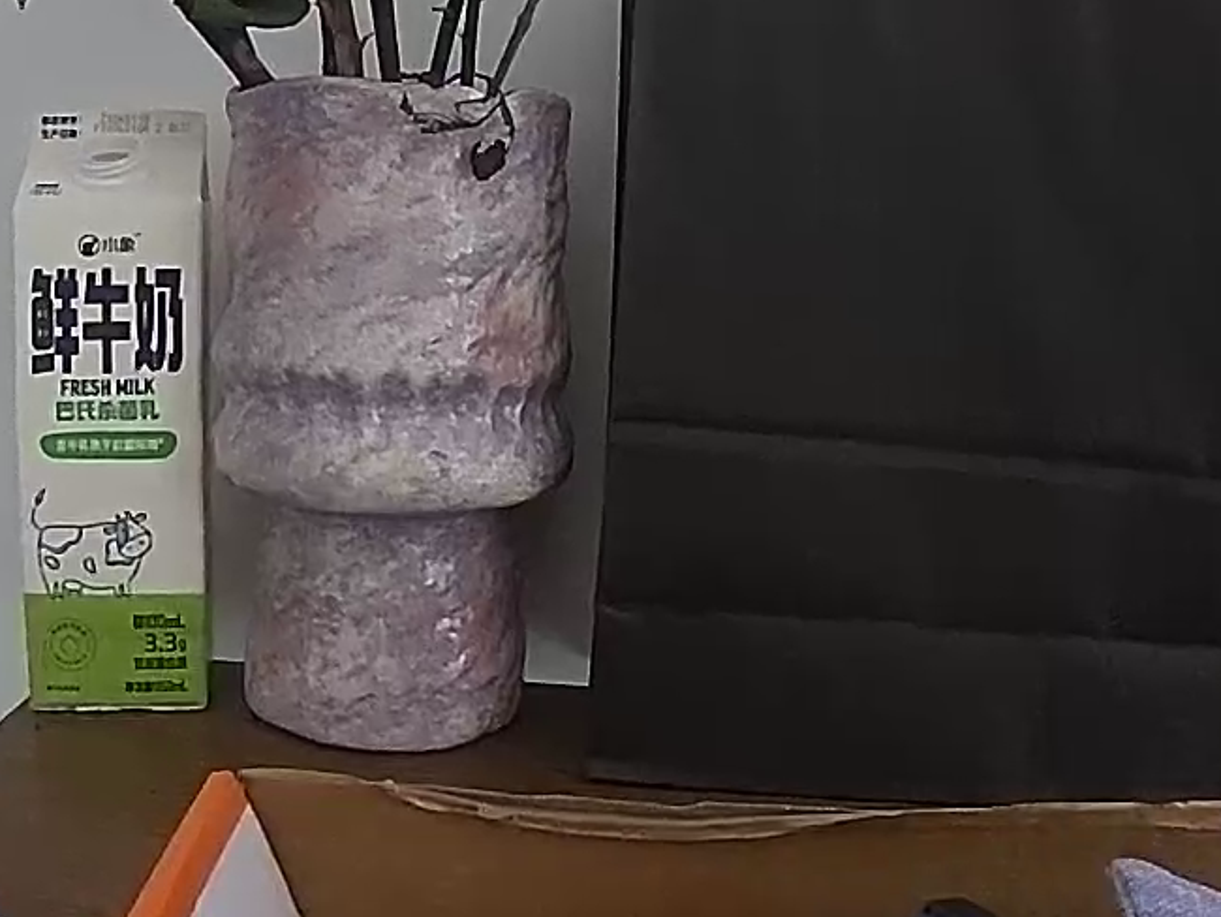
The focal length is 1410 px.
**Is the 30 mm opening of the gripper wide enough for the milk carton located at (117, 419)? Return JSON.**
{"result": false}

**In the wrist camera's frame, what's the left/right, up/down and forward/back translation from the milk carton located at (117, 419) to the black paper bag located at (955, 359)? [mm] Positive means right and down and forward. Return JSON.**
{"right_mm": 303, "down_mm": -16, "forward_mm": -62}

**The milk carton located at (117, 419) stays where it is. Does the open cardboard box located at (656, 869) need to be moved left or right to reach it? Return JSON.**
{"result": "left"}

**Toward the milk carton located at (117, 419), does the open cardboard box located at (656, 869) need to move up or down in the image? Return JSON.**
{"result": "up"}

